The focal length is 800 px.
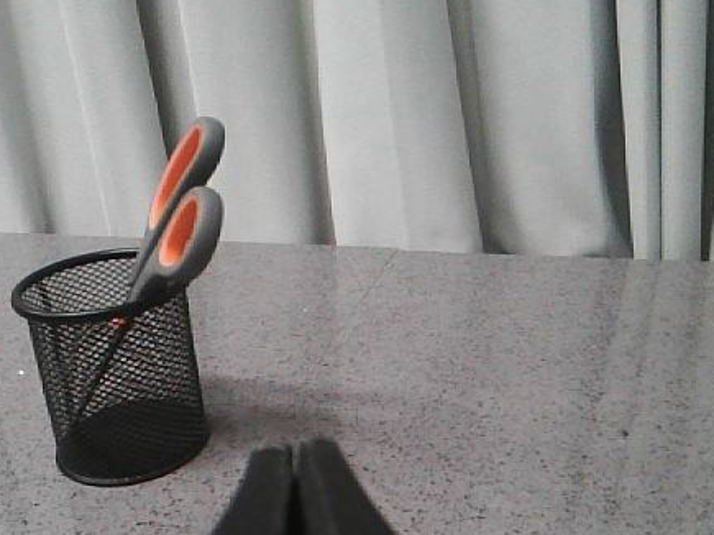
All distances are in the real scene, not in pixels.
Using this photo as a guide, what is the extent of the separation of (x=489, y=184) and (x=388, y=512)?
1.242 ft

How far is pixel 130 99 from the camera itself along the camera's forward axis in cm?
71.0

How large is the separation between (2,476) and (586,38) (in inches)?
19.47

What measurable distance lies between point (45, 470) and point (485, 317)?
296 millimetres

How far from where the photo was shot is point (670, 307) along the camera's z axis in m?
0.55

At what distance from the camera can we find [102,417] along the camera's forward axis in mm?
385

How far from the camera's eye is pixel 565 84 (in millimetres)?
634

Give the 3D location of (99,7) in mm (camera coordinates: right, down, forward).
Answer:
(-220, -222, 680)

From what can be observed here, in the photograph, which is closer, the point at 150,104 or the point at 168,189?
the point at 168,189

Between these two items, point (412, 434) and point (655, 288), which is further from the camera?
point (655, 288)

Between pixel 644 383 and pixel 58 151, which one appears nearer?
pixel 644 383

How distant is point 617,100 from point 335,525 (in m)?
0.60

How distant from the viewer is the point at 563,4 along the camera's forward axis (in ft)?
2.01

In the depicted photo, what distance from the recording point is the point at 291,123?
0.69 meters

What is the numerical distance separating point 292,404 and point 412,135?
0.888 ft

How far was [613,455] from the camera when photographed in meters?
0.40

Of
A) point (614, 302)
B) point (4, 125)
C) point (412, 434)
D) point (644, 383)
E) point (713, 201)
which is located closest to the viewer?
point (412, 434)

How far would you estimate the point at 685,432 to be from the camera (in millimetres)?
416

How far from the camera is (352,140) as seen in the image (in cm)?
67.1

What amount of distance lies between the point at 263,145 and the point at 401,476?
1.253ft

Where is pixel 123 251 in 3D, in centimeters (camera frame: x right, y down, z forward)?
(-12.9, -0.9, 43.7)

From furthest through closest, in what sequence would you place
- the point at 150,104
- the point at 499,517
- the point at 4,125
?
the point at 4,125 > the point at 150,104 > the point at 499,517

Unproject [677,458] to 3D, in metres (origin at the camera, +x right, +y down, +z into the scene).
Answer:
(0.152, 0.091, 0.396)
